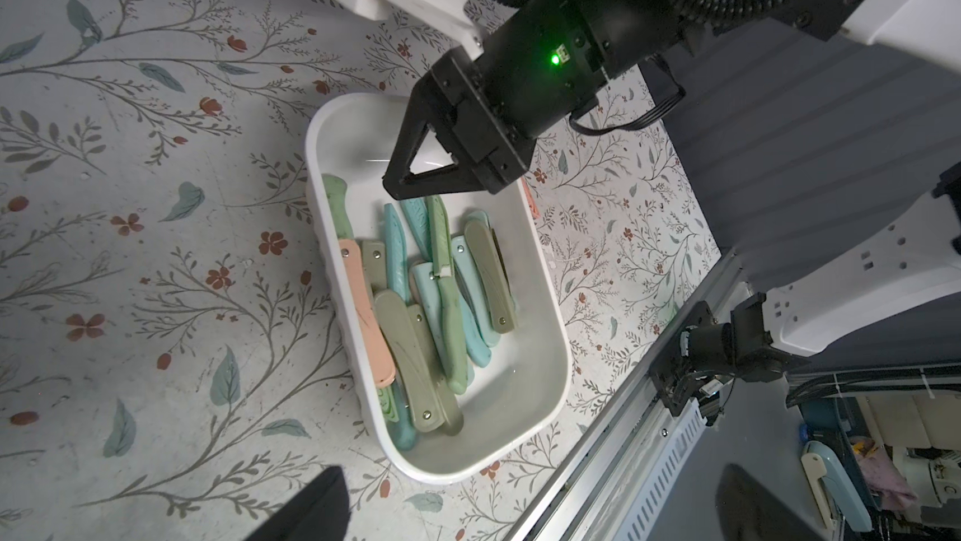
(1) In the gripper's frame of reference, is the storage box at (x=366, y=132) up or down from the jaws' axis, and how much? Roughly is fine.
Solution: On the wrist cam picture, the storage box at (x=366, y=132) is away from where the fingers aim, vertically, by 0.05 m up.
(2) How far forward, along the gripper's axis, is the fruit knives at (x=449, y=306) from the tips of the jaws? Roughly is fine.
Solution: The fruit knives at (x=449, y=306) lie ahead of the gripper tips, along the gripper axis, by 0.19 m.
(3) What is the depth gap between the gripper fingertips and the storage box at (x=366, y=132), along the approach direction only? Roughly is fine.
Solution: Projected onto the approach axis, the distance from the fingertips to the storage box at (x=366, y=132) comes to 0.22 m.
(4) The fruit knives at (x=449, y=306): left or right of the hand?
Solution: To line up with the fruit knives at (x=449, y=306), the gripper must shift left.
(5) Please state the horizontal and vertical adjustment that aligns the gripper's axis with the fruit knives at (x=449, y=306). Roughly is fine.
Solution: Aligning the claw with the fruit knives at (x=449, y=306) in the gripper frame takes 0.06 m to the left and 0.07 m down.
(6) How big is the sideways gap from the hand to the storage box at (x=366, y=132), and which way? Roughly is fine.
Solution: The left/right gap between the gripper fingers and the storage box at (x=366, y=132) measures 0.12 m to the left.
